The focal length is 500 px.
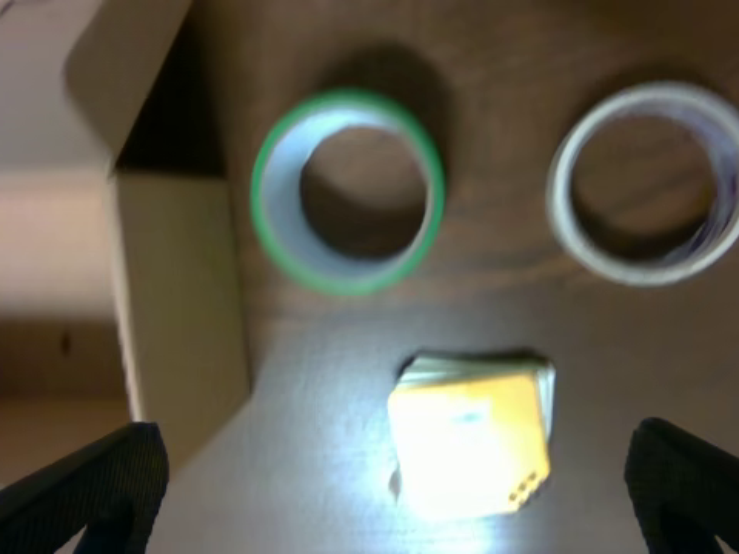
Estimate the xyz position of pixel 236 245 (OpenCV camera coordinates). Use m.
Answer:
(-0.077, -0.018, 0.293)

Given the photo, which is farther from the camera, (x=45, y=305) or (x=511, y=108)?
(x=45, y=305)

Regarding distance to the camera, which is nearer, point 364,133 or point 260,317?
point 364,133

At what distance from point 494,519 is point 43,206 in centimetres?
33.1

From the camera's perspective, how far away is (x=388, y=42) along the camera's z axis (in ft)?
0.849

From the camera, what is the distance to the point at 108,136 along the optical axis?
19.0cm

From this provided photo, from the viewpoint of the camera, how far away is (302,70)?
270mm

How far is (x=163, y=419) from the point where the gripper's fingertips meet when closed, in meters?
0.159

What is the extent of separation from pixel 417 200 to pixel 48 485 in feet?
0.733

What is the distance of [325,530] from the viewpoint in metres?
0.315

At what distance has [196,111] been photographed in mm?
285

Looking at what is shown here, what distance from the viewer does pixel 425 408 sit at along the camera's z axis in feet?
0.885

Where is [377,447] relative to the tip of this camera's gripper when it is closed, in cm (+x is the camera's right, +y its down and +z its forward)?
(0.1, 6.7, 20.4)

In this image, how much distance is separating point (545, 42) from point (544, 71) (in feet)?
0.046

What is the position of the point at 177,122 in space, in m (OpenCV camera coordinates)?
(-0.109, -0.088, 0.288)

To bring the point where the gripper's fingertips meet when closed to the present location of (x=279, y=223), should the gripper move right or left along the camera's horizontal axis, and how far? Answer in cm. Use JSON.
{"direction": "left", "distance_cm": 4.8}

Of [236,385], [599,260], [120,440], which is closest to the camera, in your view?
[120,440]

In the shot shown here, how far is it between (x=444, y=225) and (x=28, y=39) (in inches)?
9.13

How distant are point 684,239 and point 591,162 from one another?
62mm

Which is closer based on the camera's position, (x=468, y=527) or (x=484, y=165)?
(x=484, y=165)

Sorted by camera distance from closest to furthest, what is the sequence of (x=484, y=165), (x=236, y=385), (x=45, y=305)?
(x=484, y=165) → (x=236, y=385) → (x=45, y=305)

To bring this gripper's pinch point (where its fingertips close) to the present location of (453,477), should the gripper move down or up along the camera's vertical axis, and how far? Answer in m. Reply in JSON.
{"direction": "down", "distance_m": 0.077}

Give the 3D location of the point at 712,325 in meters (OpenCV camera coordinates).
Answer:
(0.179, 0.025, 0.251)

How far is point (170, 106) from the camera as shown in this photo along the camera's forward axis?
28.8cm

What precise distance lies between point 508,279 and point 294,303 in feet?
0.401

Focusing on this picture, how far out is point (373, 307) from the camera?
0.284 m

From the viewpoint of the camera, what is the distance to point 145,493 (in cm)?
9.1
